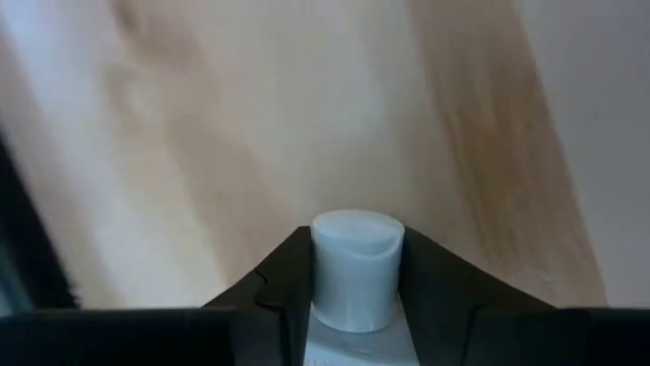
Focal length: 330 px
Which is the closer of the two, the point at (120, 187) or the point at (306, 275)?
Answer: the point at (306, 275)
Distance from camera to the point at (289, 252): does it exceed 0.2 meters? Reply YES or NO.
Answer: NO
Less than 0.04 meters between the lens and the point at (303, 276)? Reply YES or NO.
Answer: NO
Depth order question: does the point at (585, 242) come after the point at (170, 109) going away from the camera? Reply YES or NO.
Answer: NO
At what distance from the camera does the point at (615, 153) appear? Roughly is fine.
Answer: 0.09 meters
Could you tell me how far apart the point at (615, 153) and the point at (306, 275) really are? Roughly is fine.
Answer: 0.09 meters
